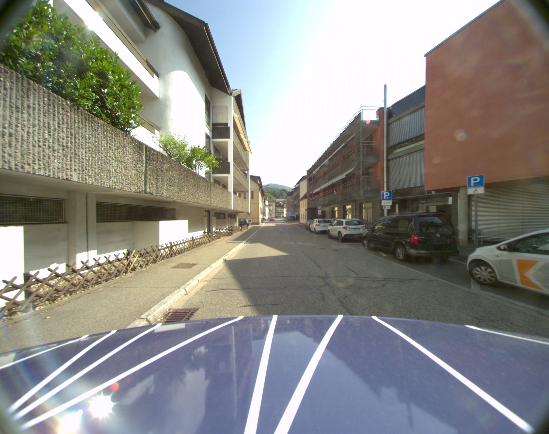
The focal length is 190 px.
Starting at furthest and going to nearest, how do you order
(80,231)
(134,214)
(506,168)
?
(506,168) > (134,214) > (80,231)

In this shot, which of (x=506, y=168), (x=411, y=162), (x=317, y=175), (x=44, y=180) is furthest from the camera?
(x=317, y=175)

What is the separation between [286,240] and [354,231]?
459 cm

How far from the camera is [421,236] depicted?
6.65m

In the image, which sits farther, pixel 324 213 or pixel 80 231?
pixel 324 213

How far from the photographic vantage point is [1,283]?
3006 mm

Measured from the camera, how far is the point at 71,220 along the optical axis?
15.6ft

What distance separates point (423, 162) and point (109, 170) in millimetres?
16779

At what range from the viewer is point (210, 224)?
1500 cm

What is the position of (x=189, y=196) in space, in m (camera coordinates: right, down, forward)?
(-3.46, -0.92, 7.74)

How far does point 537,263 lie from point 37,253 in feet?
33.3

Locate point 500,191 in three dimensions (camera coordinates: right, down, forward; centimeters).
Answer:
(1151, -141, 988)

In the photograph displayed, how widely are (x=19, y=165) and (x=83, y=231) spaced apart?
305 centimetres

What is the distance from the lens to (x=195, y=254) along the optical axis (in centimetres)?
864

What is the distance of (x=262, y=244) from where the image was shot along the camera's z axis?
12586 millimetres

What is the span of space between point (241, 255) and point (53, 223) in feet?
19.1

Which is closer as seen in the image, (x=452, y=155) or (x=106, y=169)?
(x=106, y=169)

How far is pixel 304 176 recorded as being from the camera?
53.7 meters

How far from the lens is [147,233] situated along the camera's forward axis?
6.91 meters

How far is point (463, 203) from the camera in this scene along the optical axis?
9.40m

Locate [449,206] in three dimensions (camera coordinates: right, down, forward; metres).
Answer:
(12.01, -0.90, 13.33)

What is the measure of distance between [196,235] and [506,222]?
1677cm

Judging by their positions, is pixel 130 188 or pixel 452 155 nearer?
pixel 130 188
